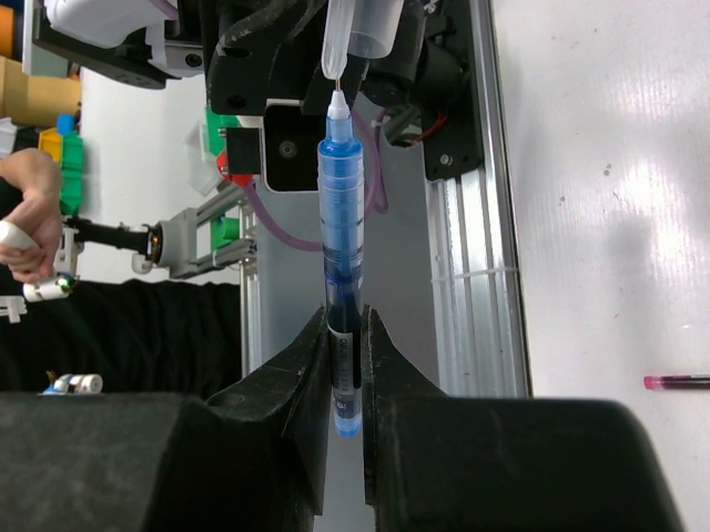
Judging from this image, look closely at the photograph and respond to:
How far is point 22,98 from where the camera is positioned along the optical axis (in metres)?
1.94

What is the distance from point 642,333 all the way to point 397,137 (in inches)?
12.93

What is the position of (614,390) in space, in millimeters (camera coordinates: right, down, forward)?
(192, 97, 330)

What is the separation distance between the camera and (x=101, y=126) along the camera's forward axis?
2.03m

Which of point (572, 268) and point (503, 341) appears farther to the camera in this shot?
point (503, 341)

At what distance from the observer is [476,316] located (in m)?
0.43

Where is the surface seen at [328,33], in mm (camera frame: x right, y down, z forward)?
(-6, -39, 74)

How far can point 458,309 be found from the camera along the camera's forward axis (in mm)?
445

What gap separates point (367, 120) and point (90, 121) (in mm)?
2008

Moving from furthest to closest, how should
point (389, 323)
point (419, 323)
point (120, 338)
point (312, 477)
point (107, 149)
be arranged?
point (107, 149) > point (120, 338) > point (389, 323) > point (419, 323) > point (312, 477)

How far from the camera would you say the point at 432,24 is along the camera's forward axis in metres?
0.47

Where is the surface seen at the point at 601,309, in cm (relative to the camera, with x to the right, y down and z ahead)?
(18.8, 3.6, 34.0)

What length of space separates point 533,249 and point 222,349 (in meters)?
0.80

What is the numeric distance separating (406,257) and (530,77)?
223mm

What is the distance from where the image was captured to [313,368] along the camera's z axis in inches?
3.72

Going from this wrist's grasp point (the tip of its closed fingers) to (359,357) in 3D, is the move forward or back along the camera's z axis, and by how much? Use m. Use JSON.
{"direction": "back", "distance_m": 0.051}

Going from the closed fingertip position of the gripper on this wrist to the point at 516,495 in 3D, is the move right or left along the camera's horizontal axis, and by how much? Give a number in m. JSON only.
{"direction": "right", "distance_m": 0.016}

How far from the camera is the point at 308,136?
0.21 metres

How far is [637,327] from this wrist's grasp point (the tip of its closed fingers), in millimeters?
272

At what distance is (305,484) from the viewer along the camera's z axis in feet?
0.21

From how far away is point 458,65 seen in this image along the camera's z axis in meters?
0.43

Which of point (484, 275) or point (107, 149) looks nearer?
point (484, 275)

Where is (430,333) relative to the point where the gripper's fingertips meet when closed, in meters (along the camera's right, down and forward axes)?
(0.079, 0.057, 0.323)

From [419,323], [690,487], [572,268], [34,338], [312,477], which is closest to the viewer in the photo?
[312,477]

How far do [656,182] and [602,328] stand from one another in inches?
4.57

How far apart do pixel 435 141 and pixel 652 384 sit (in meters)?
0.30

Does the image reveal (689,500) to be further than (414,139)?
No
